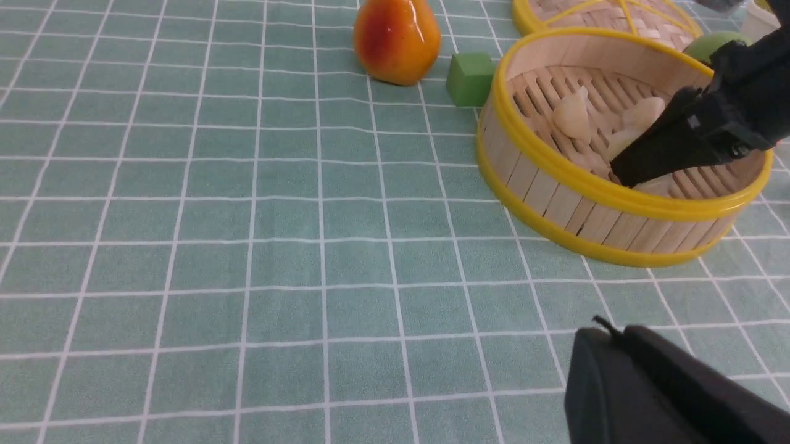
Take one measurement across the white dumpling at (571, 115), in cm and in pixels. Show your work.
Physical size: about 2.7 cm
Opposite edges: (553, 117), (588, 114)
Size in pixels = sqrt((588 - 553)^2 + (117 - 114)^2) = 35 px
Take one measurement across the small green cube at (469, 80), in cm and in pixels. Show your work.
Physical size: about 4.9 cm
Opposite edges: (464, 106), (475, 52)
Size in pixels = sqrt((475 - 464)^2 + (106 - 52)^2) = 55 px
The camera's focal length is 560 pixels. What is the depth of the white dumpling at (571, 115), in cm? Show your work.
Depth = focal length * physical size / size in pixels = 560 * 2.7 / 35 = 43.2 cm
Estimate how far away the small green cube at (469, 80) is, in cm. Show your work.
Depth = focal length * physical size / size in pixels = 560 * 4.9 / 55 = 49.9 cm
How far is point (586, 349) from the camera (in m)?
0.106
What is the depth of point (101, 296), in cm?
33.8
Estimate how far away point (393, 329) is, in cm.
34.9
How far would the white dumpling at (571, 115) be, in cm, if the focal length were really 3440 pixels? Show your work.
Depth = focal length * physical size / size in pixels = 3440 * 2.7 / 35 = 265.4 cm
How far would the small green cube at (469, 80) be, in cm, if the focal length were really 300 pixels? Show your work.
Depth = focal length * physical size / size in pixels = 300 * 4.9 / 55 = 26.7 cm
